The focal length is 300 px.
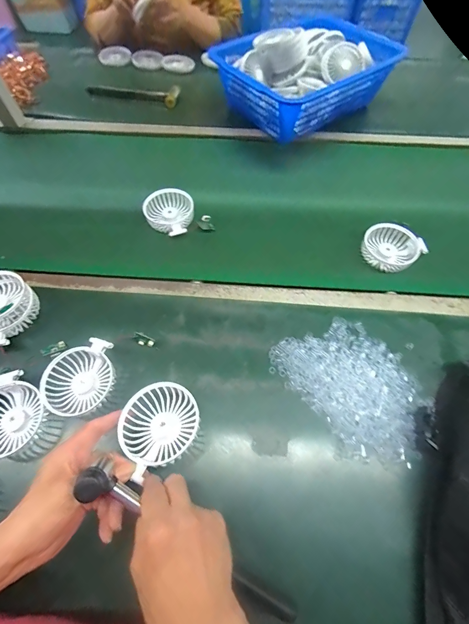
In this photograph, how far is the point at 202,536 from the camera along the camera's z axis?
24.8cm

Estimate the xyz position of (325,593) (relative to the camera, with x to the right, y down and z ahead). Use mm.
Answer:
(96, 298, 321)

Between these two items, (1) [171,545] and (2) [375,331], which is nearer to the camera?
(1) [171,545]

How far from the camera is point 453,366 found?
42.8 centimetres

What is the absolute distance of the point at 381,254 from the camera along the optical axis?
52.8cm

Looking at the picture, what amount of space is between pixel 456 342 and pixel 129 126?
78.6cm

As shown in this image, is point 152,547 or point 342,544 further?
point 342,544

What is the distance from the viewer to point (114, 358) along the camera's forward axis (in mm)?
436

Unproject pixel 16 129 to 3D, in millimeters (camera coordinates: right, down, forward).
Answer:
(-509, -428, 710)

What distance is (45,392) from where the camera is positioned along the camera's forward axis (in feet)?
1.287

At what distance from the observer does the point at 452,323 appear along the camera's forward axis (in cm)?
46.3

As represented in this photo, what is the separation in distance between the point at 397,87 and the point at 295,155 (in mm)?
442

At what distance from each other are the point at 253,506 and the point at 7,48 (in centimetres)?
123.5

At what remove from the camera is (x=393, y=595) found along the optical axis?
1.051ft

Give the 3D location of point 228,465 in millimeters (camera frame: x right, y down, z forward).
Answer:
(-7, 188, 372)

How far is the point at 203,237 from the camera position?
0.557m

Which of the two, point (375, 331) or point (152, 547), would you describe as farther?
point (375, 331)

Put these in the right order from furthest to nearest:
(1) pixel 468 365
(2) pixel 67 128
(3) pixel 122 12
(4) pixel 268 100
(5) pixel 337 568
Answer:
(3) pixel 122 12 > (2) pixel 67 128 > (4) pixel 268 100 > (1) pixel 468 365 > (5) pixel 337 568

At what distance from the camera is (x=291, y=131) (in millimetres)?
647

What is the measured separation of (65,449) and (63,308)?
0.250m

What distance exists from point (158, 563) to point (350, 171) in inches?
31.19

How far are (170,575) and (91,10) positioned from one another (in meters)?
1.309

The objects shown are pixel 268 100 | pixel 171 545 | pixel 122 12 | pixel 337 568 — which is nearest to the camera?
pixel 171 545
